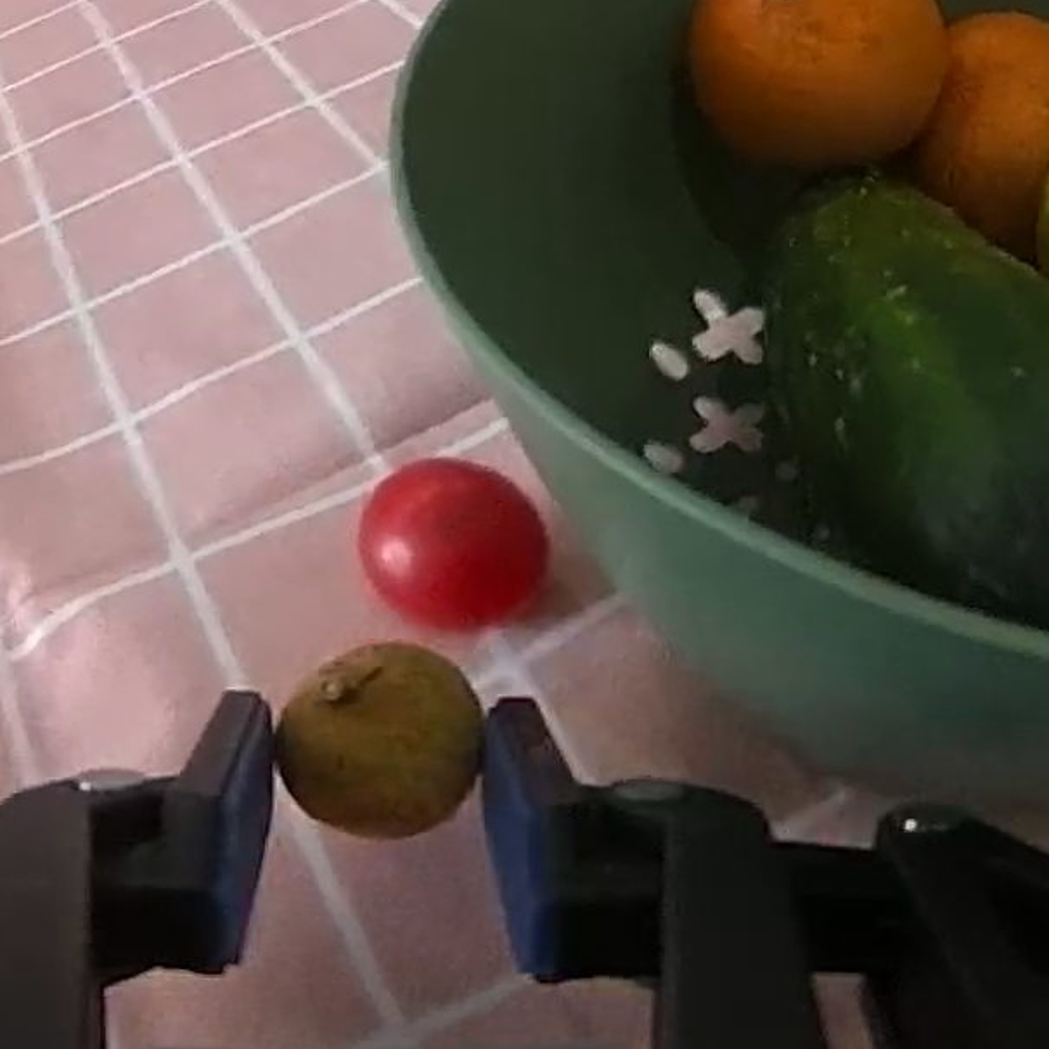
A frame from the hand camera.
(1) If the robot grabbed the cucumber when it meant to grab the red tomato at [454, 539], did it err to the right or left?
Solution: right
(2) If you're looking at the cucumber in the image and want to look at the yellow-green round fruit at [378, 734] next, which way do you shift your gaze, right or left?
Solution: left
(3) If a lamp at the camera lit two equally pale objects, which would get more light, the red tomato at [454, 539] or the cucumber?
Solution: the cucumber
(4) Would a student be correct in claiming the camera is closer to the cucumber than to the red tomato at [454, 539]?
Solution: yes
